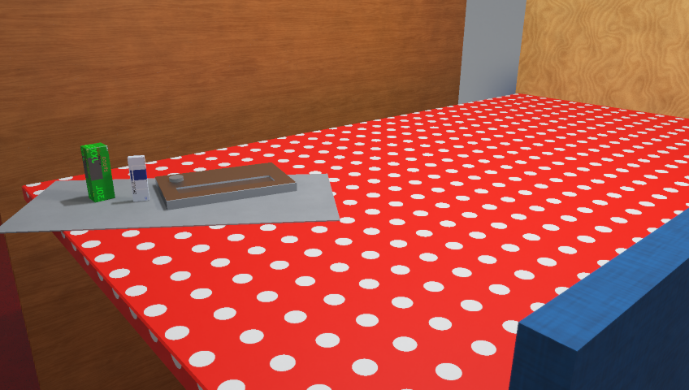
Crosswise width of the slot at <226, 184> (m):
0.03
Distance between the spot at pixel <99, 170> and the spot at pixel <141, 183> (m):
0.07
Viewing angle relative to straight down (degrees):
70
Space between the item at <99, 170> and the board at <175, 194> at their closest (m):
0.07
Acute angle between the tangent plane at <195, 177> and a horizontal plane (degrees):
0
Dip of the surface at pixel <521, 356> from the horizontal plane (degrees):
90
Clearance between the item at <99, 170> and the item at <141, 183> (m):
0.03
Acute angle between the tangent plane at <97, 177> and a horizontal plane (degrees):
90
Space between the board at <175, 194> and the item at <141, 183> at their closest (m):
0.02
